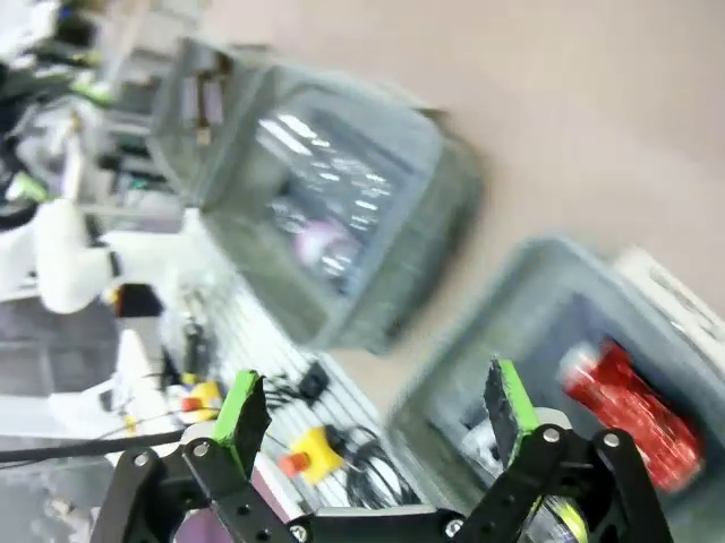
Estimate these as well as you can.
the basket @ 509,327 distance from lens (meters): 0.331
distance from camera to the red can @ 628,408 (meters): 0.239
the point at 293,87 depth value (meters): 0.464
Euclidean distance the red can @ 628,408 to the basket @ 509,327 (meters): 0.123
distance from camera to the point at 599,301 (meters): 0.283
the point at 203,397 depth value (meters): 0.848
